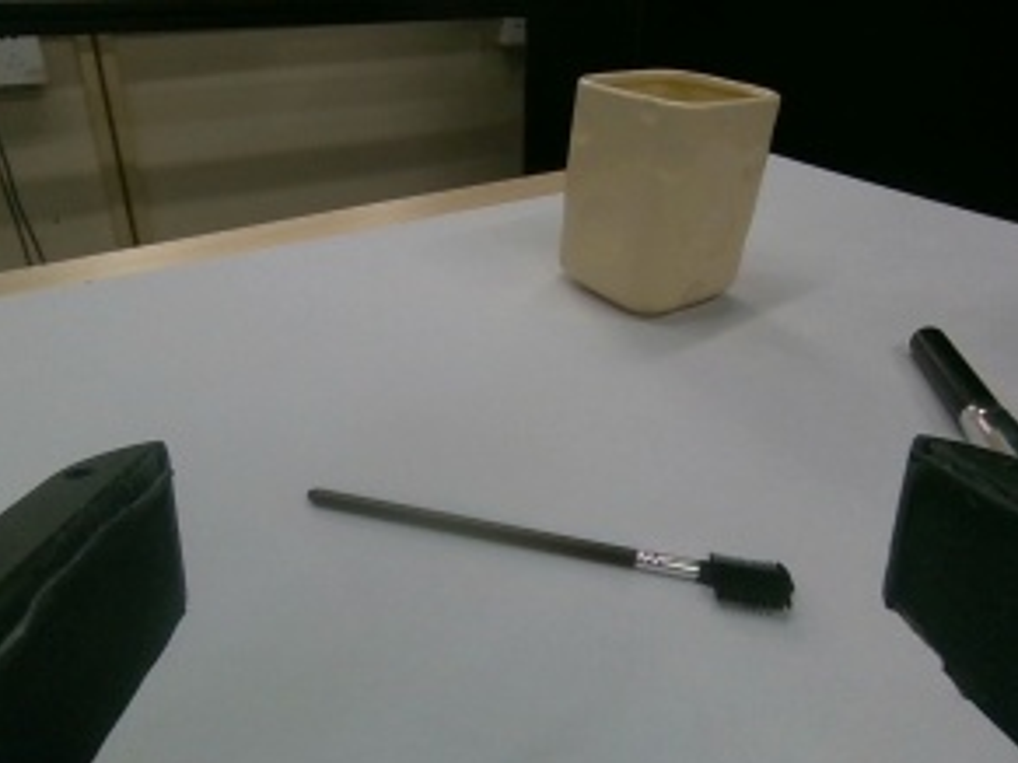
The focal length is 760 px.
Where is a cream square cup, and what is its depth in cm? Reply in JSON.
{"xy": [673, 127], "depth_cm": 34.6}
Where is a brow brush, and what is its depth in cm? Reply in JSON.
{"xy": [750, 582], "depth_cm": 23.5}
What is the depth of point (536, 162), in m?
1.535
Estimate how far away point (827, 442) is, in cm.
31.3
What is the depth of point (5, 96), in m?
1.235
